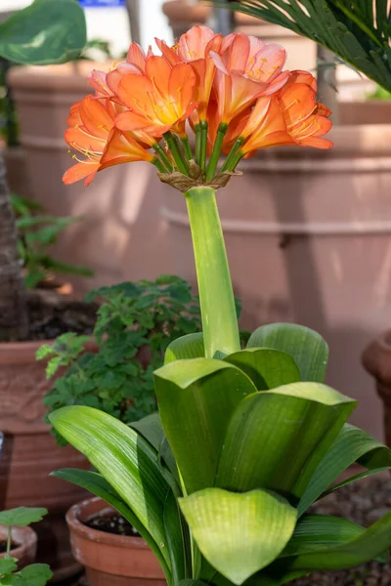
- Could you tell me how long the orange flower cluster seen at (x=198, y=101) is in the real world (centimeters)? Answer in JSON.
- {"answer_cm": 18.4}
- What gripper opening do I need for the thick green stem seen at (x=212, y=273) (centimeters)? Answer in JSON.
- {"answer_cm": 2.3}
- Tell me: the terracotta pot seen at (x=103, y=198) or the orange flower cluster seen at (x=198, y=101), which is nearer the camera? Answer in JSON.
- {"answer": "orange flower cluster"}
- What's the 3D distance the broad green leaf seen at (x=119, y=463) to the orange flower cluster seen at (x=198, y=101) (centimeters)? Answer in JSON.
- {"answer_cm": 29.6}
